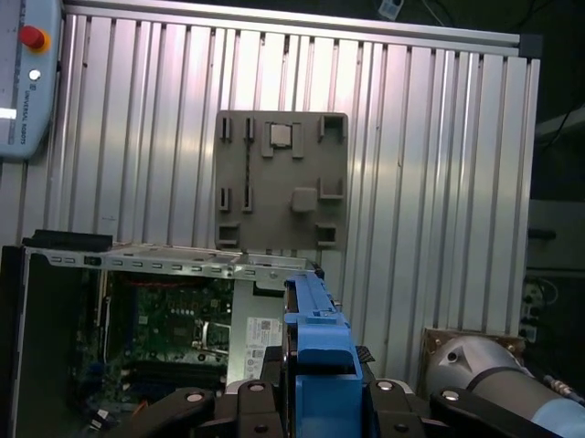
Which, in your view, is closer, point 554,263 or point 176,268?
point 176,268

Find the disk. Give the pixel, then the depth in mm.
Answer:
(315, 319), 143 mm

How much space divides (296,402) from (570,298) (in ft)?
5.640

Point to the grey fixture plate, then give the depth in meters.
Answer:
[274,182], 0.571 meters

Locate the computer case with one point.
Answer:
(18,347)

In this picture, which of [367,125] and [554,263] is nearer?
[367,125]

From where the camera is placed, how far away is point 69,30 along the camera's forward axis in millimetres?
574

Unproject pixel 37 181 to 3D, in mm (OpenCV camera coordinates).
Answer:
(-406, -69, 572)

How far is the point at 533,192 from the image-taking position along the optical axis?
4.703 ft

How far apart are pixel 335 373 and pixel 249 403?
1.29 inches

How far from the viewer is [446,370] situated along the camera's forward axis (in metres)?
0.540

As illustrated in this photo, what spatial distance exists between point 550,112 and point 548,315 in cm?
80.7

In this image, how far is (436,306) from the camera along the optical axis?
0.584 meters

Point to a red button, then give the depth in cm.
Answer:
(32, 36), 51.5 cm

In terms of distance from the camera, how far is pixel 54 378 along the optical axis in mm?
495

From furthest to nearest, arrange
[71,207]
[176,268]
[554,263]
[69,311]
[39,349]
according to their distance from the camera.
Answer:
1. [554,263]
2. [71,207]
3. [69,311]
4. [39,349]
5. [176,268]

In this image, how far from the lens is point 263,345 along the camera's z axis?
0.420 m

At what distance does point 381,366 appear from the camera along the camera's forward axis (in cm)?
58.1

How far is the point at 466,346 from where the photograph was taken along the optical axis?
21.55 inches

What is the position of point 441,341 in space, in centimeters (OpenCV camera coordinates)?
(23.8, 18.7, 57.2)

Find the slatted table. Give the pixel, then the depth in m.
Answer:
(430, 137), 0.586 m

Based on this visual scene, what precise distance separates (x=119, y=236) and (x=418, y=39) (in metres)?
0.580
